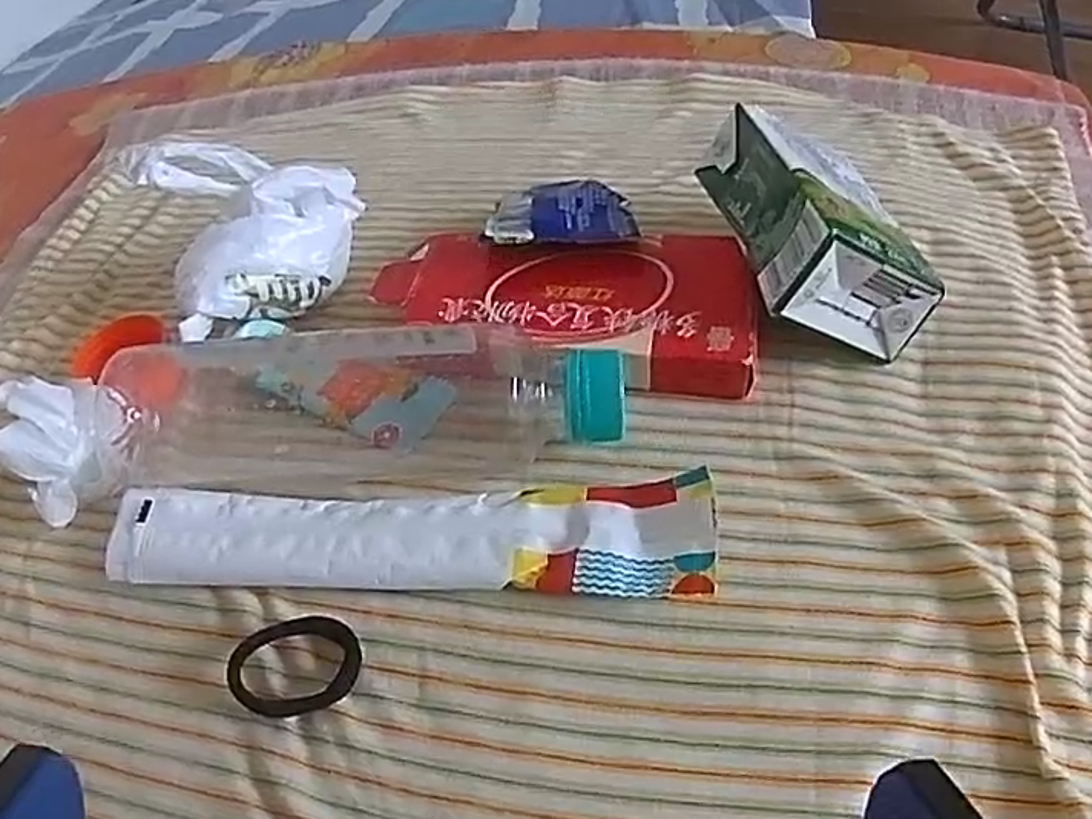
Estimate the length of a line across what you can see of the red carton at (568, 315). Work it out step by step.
Physical size ~ 13.7 cm
Opposite edges: (403, 315), (758, 317)
Apparent size = sqrt((758 - 403)**2 + (317 - 315)**2) = 355 px
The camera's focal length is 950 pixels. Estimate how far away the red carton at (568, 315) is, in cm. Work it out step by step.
Depth = focal length * physical size / apparent size = 950 * 13.7 / 355 = 36.7 cm
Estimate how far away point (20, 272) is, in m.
0.524
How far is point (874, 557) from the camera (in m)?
0.288
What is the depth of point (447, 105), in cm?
55.2
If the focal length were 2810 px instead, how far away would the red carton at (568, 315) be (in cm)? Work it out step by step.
Depth = focal length * physical size / apparent size = 2810 * 13.7 / 355 = 108.4 cm
